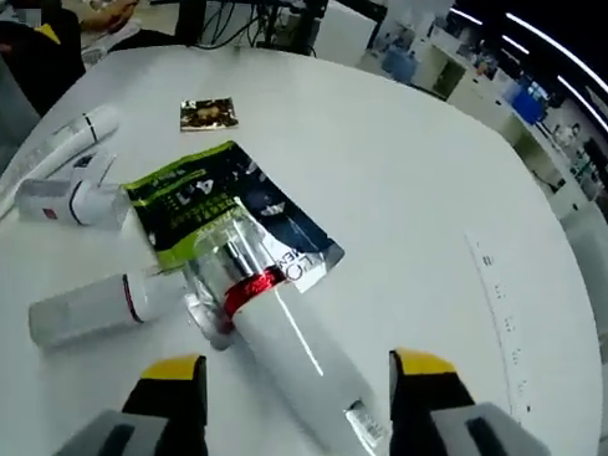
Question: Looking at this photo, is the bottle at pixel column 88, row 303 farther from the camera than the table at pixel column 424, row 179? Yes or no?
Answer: no

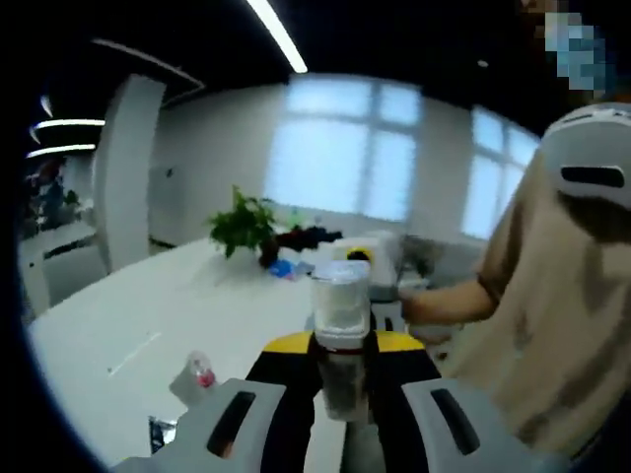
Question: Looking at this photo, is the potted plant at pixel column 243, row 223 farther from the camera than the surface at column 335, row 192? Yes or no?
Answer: no

